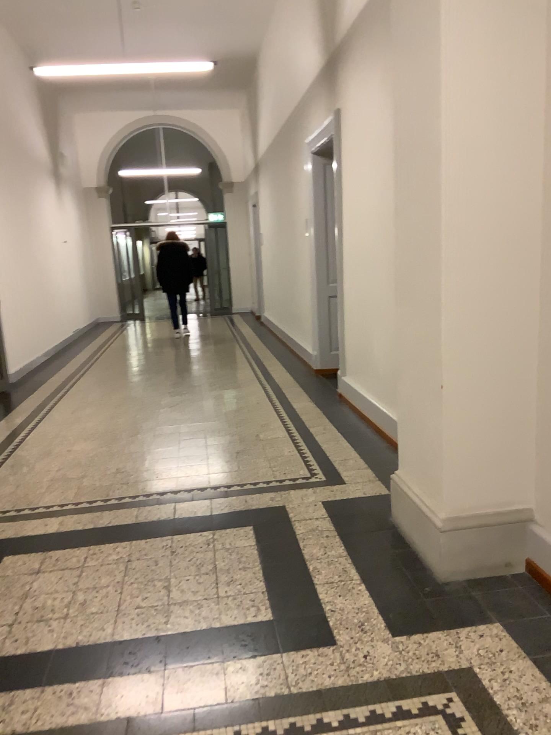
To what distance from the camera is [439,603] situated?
2.35 meters

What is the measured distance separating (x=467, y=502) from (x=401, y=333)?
2.61 feet

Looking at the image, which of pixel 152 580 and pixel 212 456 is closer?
pixel 152 580

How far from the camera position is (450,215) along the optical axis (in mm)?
2277

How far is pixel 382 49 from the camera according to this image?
12.7 ft

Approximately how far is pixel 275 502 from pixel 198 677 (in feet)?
4.59

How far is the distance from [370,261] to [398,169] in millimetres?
2031

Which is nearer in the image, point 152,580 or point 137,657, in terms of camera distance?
point 137,657

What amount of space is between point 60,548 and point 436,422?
75.0 inches

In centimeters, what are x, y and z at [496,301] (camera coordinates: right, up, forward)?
(87, 23, 238)

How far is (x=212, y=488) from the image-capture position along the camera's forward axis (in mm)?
3615

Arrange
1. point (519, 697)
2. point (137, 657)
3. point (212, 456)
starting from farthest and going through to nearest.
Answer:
point (212, 456) > point (137, 657) > point (519, 697)

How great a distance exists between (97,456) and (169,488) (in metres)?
0.88

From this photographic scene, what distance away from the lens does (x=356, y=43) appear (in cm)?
448

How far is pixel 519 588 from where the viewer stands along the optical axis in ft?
7.86

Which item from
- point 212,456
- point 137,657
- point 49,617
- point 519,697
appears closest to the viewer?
point 519,697

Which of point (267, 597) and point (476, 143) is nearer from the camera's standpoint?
point (476, 143)

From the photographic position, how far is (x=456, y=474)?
2.47 metres

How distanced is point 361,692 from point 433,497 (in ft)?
3.00

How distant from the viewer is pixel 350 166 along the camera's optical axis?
15.6 ft

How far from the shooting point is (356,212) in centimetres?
471

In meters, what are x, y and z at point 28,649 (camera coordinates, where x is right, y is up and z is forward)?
(-0.89, -1.05, 2.21)

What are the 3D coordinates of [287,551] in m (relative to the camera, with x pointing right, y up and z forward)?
(0.06, -0.89, 2.82)
